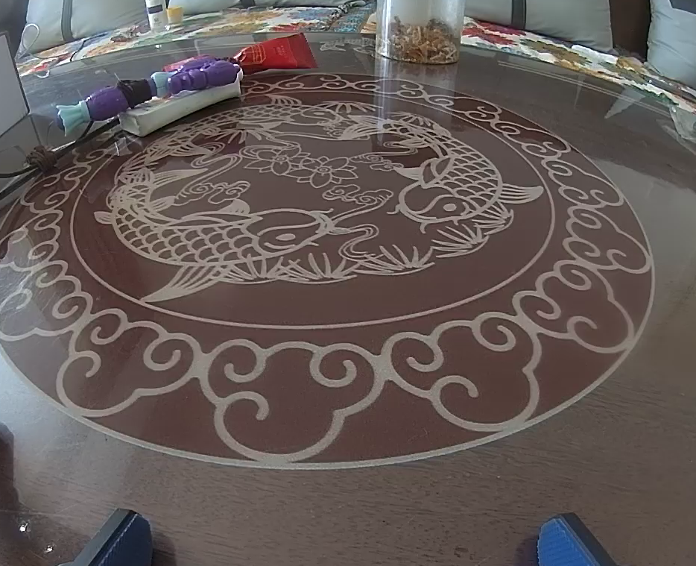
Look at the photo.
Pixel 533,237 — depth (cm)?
19.7 centimeters
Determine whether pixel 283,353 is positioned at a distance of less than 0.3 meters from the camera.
yes
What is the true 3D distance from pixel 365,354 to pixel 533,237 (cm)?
10.3 centimeters
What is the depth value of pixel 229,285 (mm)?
170 millimeters
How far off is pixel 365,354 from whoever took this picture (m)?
0.146 meters
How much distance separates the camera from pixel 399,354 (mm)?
146 millimeters
